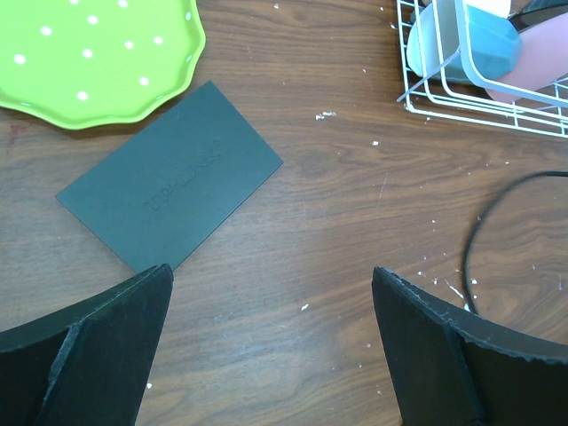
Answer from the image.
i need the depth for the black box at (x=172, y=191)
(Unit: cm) 28.2 centimetres.
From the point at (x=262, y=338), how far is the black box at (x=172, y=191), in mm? 155 millimetres.
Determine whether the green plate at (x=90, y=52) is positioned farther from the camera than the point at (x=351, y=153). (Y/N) N.
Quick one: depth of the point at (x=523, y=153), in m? 0.513 metres.
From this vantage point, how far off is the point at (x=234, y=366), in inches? 12.0 inches.
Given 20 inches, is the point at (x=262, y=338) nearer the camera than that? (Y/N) Y.
